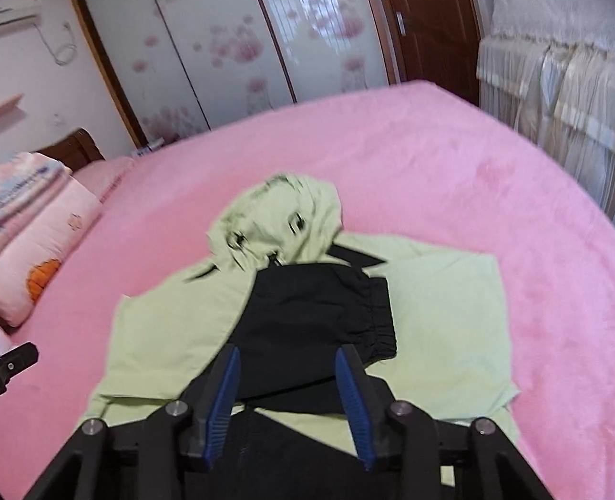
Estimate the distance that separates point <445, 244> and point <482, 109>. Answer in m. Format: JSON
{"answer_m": 1.690}
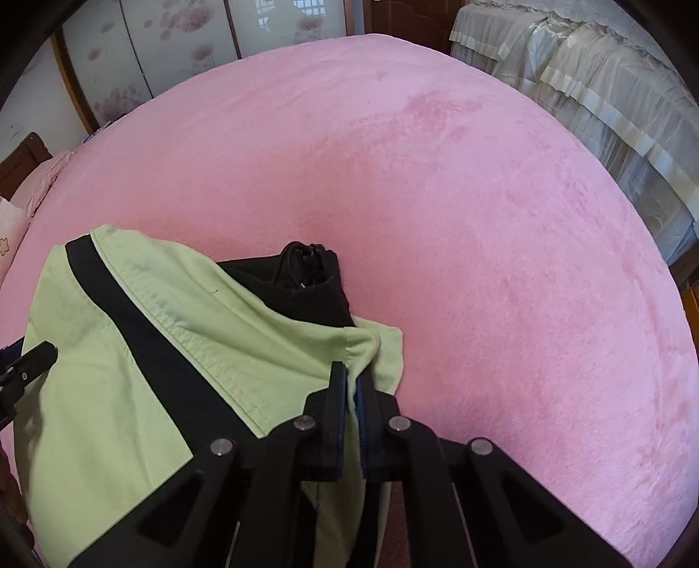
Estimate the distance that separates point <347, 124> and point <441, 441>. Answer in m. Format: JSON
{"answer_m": 0.258}
